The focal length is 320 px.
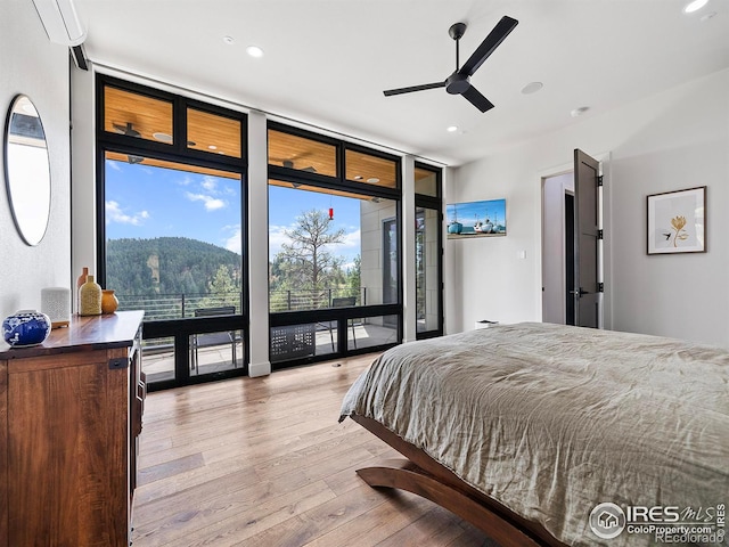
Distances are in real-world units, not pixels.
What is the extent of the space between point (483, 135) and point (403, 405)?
12.8 ft

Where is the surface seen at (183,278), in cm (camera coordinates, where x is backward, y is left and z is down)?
(-340, 190, 5)

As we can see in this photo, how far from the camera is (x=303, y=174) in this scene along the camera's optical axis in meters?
4.10

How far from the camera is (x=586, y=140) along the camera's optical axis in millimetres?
3859

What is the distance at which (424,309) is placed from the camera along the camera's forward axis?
5352mm

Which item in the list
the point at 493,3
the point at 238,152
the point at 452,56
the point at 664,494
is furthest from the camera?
the point at 238,152

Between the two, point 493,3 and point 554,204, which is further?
point 554,204

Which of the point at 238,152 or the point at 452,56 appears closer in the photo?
the point at 452,56

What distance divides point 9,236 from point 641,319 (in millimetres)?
4922

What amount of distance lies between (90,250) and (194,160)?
4.21ft

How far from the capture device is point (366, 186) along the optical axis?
466cm

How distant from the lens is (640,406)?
3.29 feet

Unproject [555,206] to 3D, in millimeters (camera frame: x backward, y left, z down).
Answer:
(-4918, -2910, -1016)

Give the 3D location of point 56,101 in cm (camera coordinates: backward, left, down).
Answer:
(-215, 205, -114)

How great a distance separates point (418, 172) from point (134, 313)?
14.4ft

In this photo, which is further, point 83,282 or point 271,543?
point 83,282

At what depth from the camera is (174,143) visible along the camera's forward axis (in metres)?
3.26

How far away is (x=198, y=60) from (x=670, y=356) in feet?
12.6

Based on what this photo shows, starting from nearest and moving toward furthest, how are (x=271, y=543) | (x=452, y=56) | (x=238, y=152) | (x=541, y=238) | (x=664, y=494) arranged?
(x=664, y=494), (x=271, y=543), (x=452, y=56), (x=238, y=152), (x=541, y=238)

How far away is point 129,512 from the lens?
1.28 m

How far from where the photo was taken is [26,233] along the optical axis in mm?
1573

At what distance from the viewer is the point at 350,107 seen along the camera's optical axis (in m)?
3.55

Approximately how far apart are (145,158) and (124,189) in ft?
1.20
